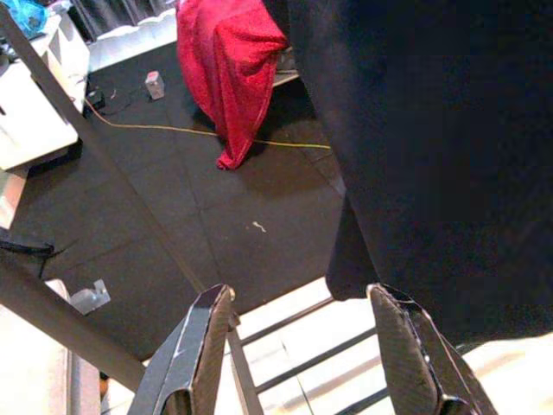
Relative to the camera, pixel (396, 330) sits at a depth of 90 millimeters.
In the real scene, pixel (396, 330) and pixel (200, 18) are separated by 1525 millimeters, point to point.
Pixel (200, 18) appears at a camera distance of 1353 millimeters.
